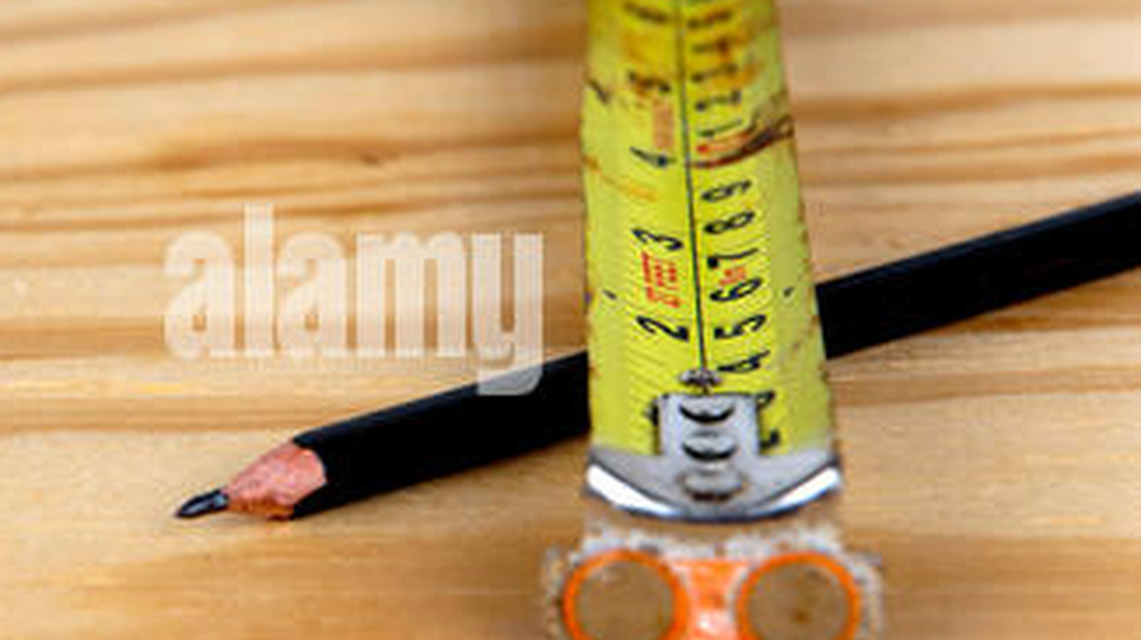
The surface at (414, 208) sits 310 mm from the camera.
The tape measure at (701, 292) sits 269 mm from the camera.
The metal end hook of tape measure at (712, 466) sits 250 mm from the camera.
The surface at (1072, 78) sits 324 mm from the camera.
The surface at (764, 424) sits 253 mm from the camera.
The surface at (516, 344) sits 289 mm from the camera.
